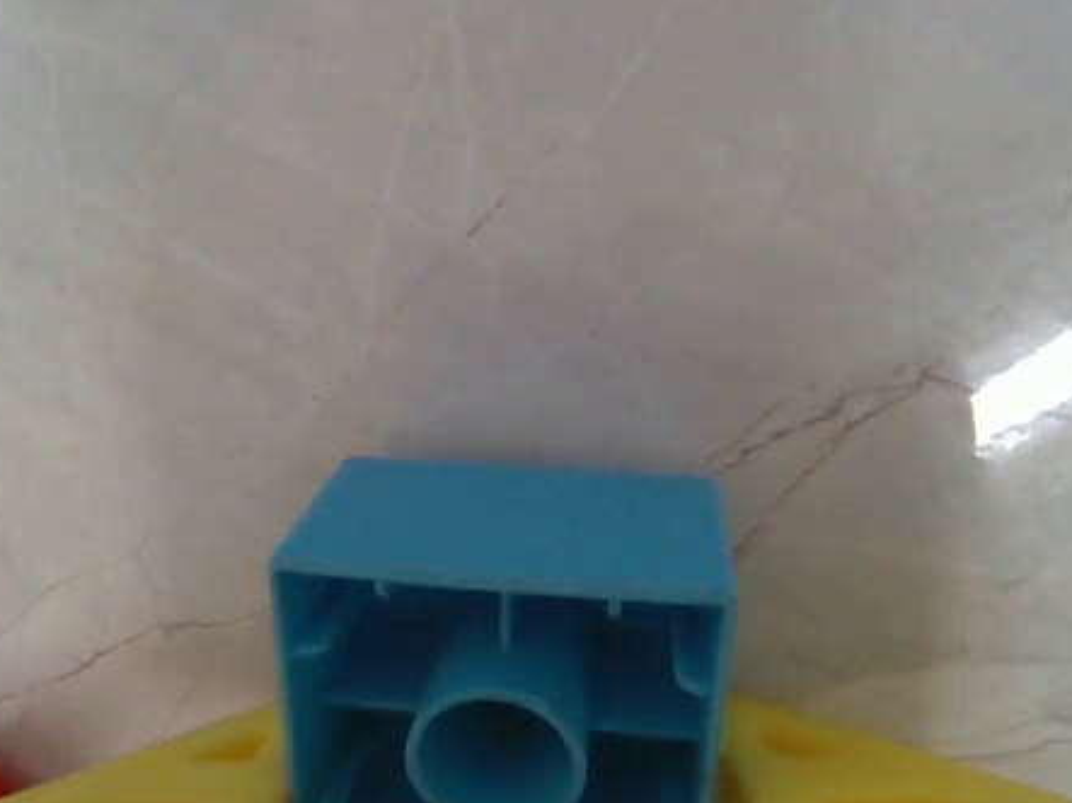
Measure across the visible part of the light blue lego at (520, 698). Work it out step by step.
True size ≈ 3.3 cm
Edges: (284, 674), (720, 719)
Size in pixels = √((720 − 284)² + (719 − 674)²) = 438 px
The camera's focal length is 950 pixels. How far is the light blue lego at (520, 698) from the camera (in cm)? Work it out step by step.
Depth = focal length × true size / size in pixels = 950 × 3.3 / 438 = 7.2 cm
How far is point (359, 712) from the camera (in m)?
0.082
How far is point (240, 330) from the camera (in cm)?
8.7
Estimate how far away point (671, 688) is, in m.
0.074
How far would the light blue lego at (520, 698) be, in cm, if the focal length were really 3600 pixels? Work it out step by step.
Depth = focal length × true size / size in pixels = 3600 × 3.3 / 438 = 27.1 cm
